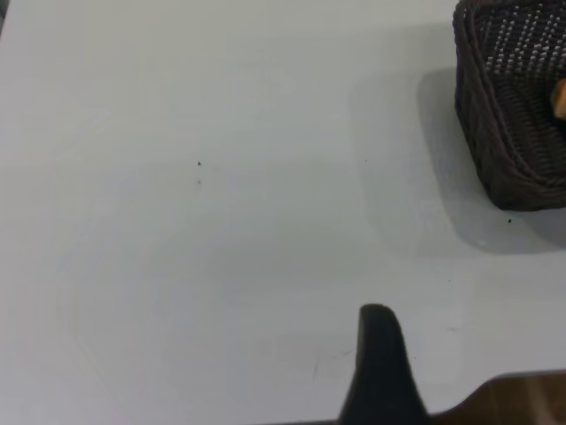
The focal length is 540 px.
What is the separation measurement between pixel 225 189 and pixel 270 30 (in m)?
0.199

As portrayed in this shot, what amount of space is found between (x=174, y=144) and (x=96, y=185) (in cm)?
8.0

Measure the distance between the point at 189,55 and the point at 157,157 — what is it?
127 millimetres

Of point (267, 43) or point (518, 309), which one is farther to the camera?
point (267, 43)

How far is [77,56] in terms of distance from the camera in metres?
0.569

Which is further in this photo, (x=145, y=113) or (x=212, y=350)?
(x=145, y=113)

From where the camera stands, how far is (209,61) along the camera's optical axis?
22.14 inches

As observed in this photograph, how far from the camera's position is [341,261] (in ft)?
1.487

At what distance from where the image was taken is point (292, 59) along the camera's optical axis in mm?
562

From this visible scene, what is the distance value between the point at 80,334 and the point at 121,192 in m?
0.130

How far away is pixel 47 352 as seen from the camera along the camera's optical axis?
42.3cm

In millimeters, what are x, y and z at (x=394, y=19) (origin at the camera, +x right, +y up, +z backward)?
(118, 205, -584)

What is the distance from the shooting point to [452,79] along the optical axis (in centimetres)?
54.5

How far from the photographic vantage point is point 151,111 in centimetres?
53.4

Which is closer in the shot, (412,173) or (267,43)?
(412,173)

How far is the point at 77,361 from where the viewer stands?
0.419m

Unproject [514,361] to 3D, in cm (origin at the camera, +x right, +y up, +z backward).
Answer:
(17.5, -11.3, -41.2)

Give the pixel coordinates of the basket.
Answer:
[509, 116]
